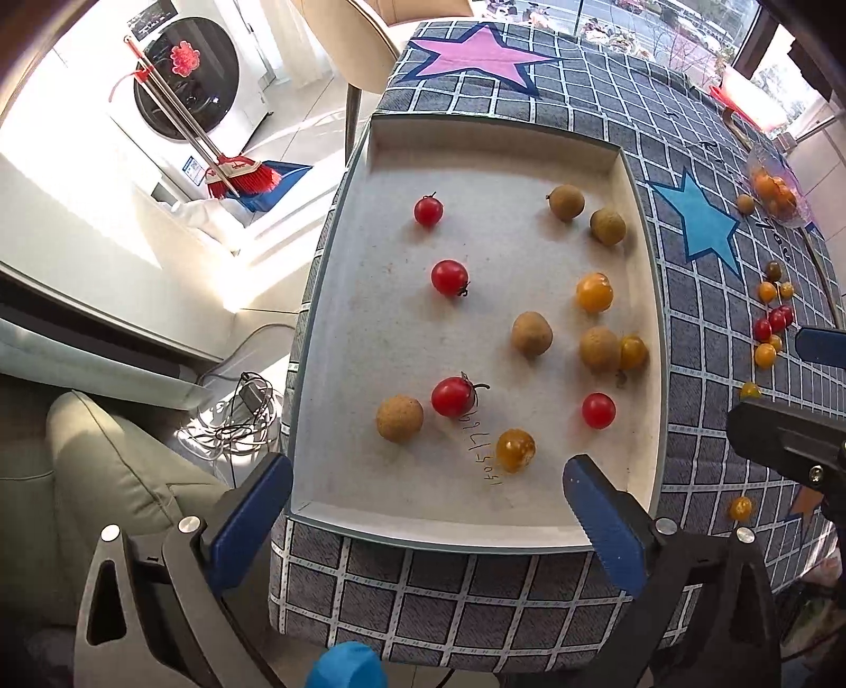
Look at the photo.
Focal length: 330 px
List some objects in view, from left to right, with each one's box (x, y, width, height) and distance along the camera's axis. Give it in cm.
1. red broom: [124, 36, 158, 162]; 73.9 cm
2. brown round fruit: [376, 395, 48, 48]; 17.1 cm
3. red cherry tomato: [413, 194, 31, 35]; 20.4 cm
4. red cherry tomato: [431, 260, 38, 37]; 18.9 cm
5. red cherry tomato: [431, 373, 58, 45]; 17.4 cm
6. brown round fruit: [495, 429, 41, 44]; 17.0 cm
7. brown round fruit: [511, 311, 42, 47]; 17.7 cm
8. brown round fruit: [547, 184, 38, 38]; 19.6 cm
9. brown round fruit: [576, 273, 37, 40]; 18.1 cm
10. brown round fruit: [579, 326, 42, 47]; 17.3 cm
11. red cherry tomato: [582, 393, 34, 36]; 17.1 cm
12. brown round fruit: [590, 208, 37, 39]; 19.2 cm
13. brown round fruit: [620, 336, 28, 34]; 17.6 cm

